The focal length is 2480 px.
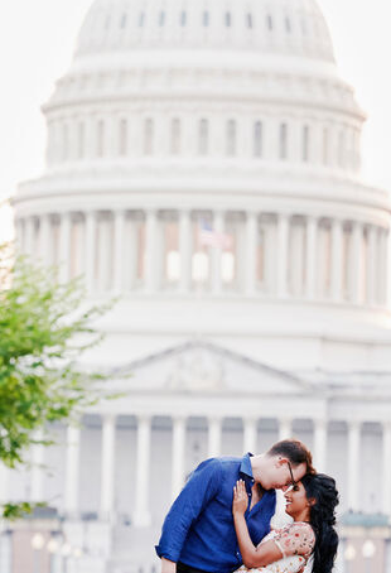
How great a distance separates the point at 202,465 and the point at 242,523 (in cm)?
36

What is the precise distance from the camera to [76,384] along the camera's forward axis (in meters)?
51.0

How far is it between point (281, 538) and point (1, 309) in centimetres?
3423

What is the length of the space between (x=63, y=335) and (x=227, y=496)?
125ft

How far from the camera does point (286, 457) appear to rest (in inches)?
463

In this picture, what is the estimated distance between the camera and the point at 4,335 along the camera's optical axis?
46030 millimetres

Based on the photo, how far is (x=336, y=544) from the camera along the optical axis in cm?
1199

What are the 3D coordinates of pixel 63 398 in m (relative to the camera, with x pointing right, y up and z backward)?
(-2.68, -2.27, -50.35)

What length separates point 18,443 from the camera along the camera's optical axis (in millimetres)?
47330

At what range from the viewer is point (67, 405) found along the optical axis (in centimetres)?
4976

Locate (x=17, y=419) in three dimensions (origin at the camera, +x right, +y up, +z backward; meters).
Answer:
(-3.37, -2.51, -46.83)

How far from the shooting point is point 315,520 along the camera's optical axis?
12.0 metres

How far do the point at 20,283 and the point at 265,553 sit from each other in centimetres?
4184

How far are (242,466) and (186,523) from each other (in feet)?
1.26

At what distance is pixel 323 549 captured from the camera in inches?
471

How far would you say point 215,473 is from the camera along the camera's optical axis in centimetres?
1169

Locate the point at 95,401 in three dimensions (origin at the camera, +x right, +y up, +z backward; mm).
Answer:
(-2280, -2624, -56322)

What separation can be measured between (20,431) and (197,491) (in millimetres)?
39199
